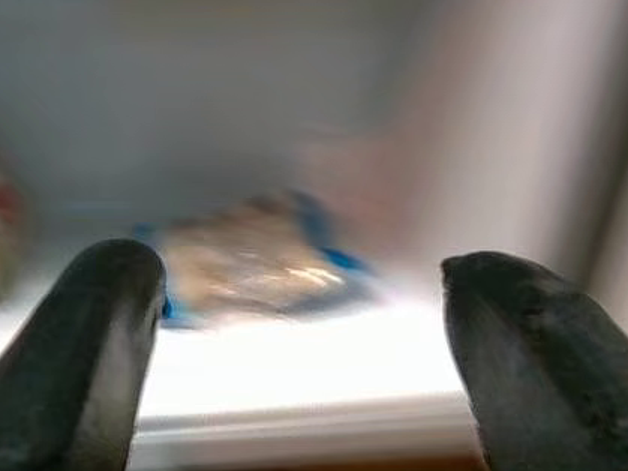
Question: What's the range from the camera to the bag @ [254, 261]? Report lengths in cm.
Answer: 33.5 centimetres

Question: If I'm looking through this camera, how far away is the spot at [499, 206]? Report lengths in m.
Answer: 0.292 metres

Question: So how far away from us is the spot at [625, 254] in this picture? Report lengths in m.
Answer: 0.233 metres

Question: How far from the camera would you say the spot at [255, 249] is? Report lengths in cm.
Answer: 34.4 centimetres

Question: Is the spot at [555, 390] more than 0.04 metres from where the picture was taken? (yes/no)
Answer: yes

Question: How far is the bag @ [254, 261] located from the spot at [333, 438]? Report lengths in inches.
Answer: 4.0 inches

